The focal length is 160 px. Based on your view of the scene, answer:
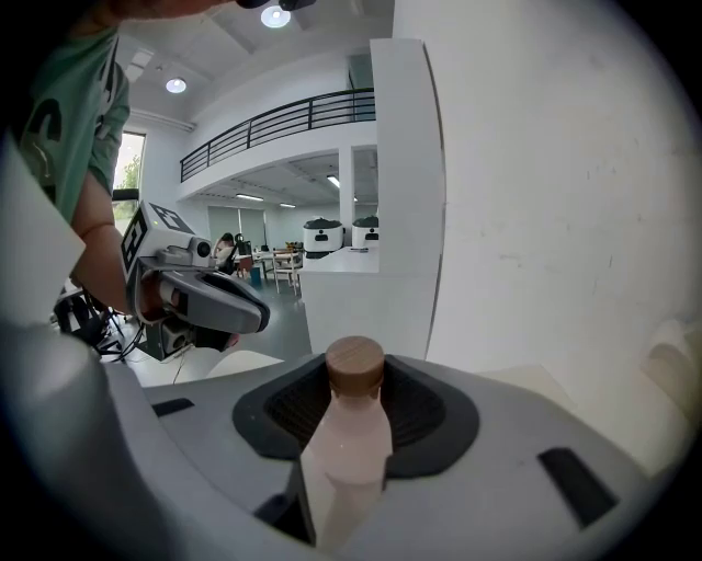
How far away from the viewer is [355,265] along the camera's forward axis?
0.79 m

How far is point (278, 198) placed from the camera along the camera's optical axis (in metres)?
5.07

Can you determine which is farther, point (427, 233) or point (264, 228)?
point (264, 228)

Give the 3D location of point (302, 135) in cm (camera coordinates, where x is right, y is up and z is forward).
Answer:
(-96.9, 264.0, 244.3)

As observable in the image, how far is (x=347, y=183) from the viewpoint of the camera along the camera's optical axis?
2.57 meters

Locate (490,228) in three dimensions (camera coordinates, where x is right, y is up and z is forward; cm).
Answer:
(29.2, 10.5, 28.9)

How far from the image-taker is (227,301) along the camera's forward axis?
110 millimetres

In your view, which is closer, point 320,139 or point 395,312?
point 395,312

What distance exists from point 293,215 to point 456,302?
653.8cm

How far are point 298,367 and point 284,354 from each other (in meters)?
1.48

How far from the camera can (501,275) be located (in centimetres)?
25.8

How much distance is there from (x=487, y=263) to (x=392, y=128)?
577 millimetres

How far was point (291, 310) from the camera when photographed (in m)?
2.03

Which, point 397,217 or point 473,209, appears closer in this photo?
point 473,209

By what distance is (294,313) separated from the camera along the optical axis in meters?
1.94

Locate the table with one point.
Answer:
(195, 364)

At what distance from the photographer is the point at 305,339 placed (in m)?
1.50

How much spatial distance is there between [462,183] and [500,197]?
196 millimetres

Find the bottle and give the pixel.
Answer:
(348, 438)
